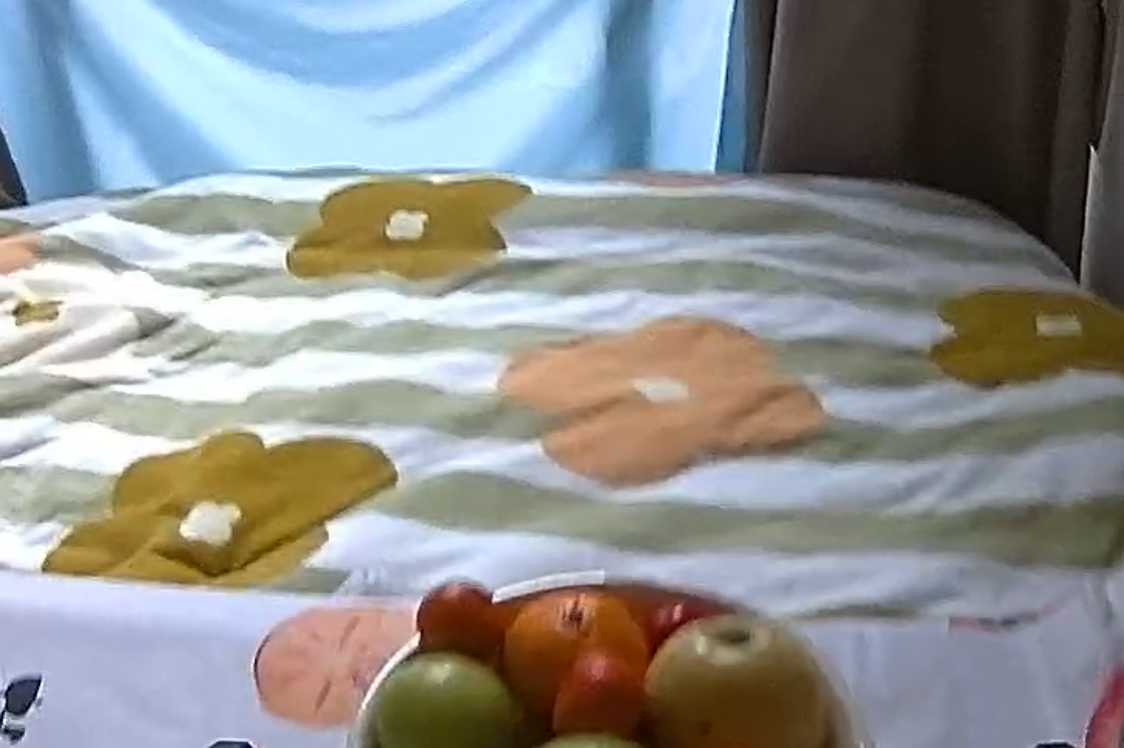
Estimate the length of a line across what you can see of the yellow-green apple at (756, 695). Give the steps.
Actual span ~ 7.0 cm
Edges: (646, 678), (830, 707)
Apparent span = sqrt((830 - 646)**2 + (707 - 678)**2) = 186 px
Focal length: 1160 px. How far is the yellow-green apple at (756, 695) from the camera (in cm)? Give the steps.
Distance = focal length * actual span / apparent span = 1160 * 7.0 / 186 = 43.7 cm
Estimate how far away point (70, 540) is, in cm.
90.0
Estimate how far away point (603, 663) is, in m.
0.43
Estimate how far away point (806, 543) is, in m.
0.88
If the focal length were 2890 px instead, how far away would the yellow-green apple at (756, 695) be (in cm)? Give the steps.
Distance = focal length * actual span / apparent span = 2890 * 7.0 / 186 = 108.8 cm
